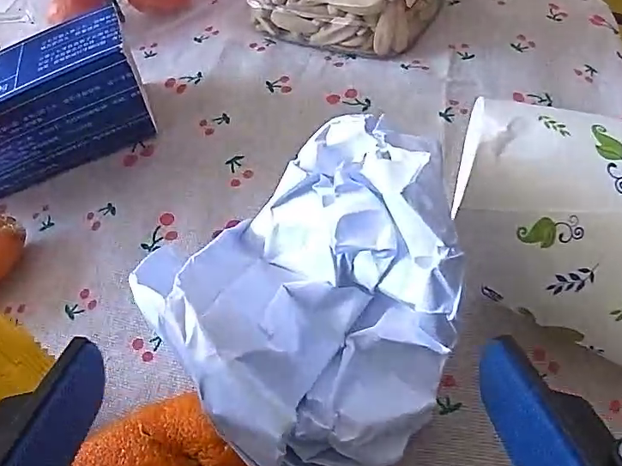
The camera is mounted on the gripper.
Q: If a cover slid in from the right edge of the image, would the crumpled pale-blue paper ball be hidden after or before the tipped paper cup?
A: after
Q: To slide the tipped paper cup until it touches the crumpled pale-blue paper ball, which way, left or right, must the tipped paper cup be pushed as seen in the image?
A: left
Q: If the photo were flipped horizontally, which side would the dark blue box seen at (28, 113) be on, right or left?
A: right
